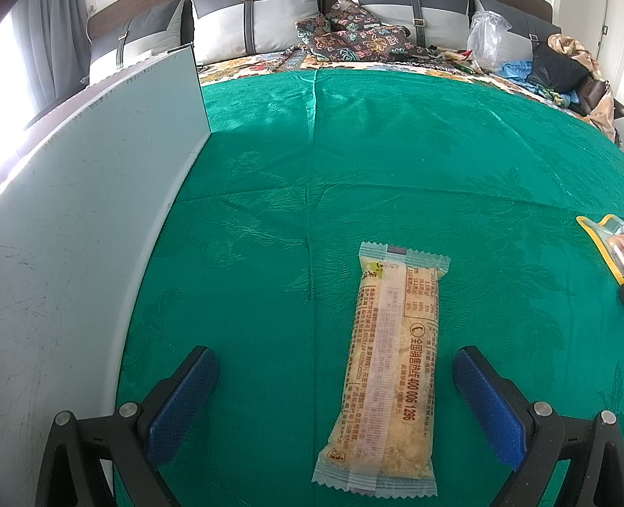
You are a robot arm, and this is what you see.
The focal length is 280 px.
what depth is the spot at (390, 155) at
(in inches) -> Approximately 7.8in.
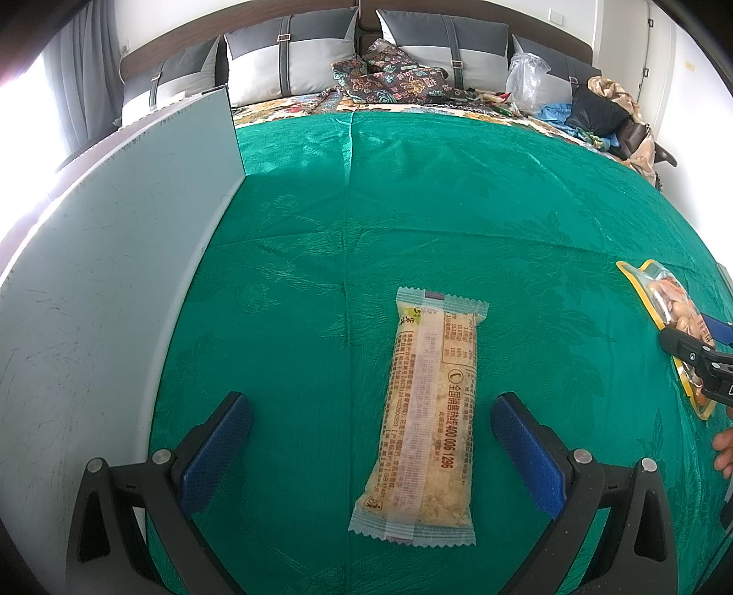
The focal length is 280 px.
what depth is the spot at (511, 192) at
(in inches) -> Approximately 8.4in.
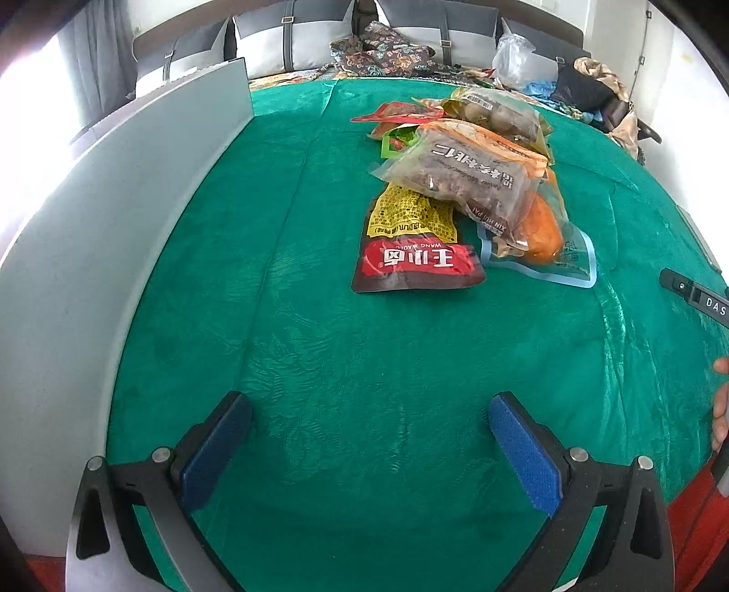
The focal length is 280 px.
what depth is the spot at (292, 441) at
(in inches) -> Approximately 3.9in.
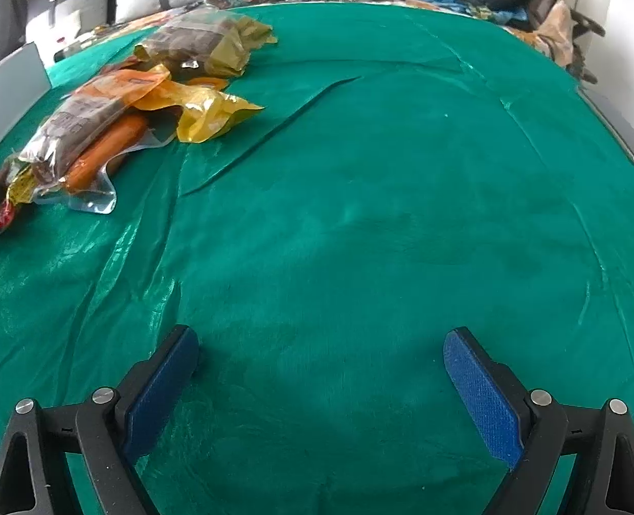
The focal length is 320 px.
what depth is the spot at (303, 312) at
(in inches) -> Approximately 4.7in.
